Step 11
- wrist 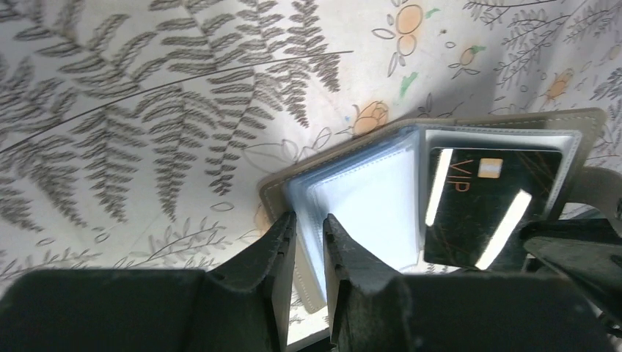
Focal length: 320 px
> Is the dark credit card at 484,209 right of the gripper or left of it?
Right
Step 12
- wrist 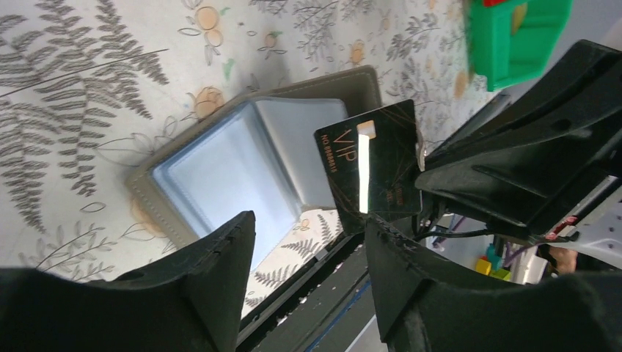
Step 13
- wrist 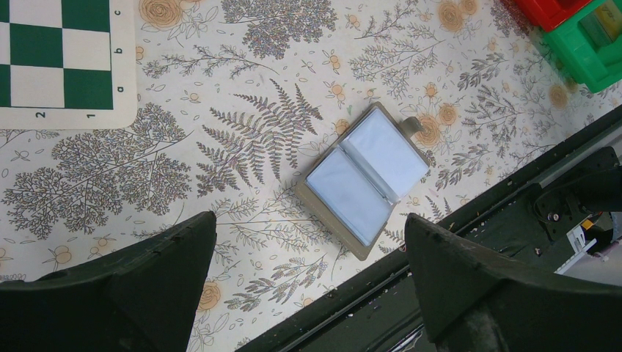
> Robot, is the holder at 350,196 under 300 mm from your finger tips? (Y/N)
Y
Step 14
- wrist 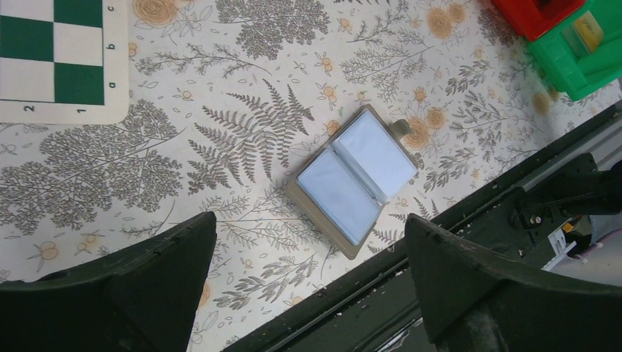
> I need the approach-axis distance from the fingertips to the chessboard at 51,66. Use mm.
Approximately 169 mm
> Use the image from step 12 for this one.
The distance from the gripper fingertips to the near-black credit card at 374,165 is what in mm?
Approximately 52 mm
